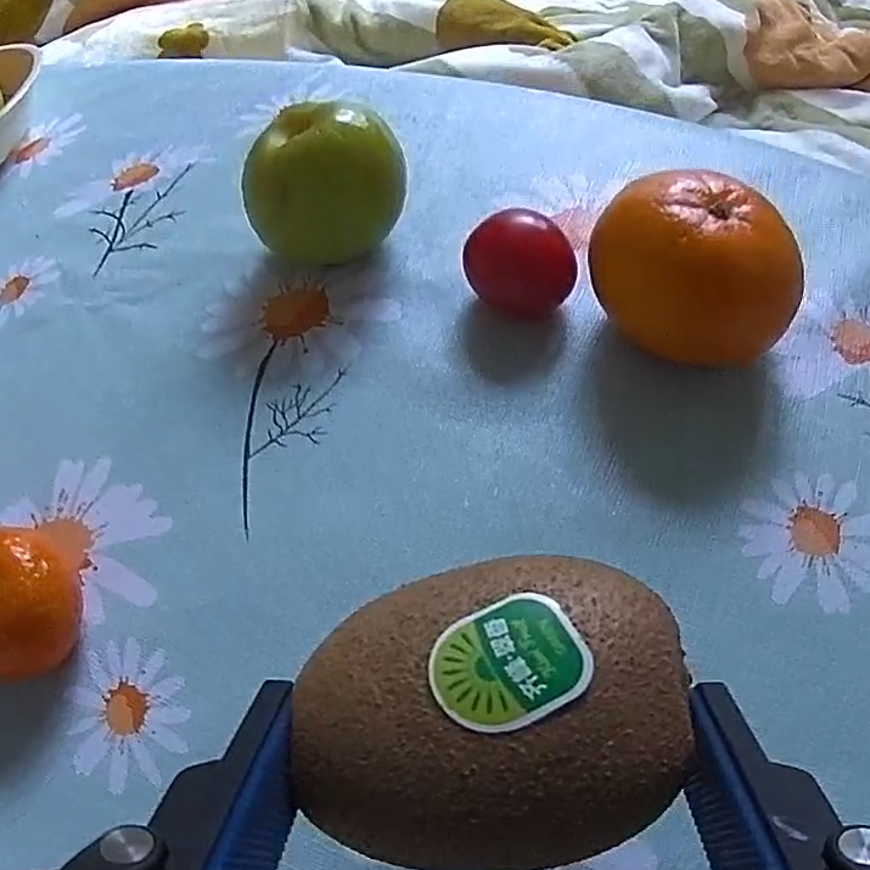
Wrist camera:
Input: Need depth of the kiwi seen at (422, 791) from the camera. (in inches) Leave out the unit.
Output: 3.7
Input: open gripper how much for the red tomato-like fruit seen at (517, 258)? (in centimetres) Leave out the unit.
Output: 3.0
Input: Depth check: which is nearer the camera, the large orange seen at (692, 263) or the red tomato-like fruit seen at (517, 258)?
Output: large orange
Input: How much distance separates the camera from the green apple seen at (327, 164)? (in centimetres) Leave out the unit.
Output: 19.4
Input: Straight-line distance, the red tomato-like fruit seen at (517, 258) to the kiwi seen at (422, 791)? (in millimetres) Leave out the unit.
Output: 152
